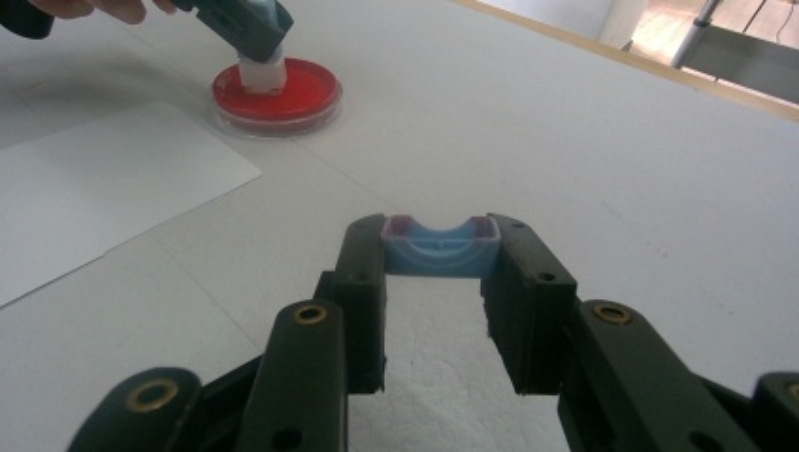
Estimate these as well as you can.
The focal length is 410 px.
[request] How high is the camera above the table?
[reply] 13.9 cm
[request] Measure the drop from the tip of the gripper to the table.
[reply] 5.6 cm
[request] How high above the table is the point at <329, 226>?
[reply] 0.0 cm
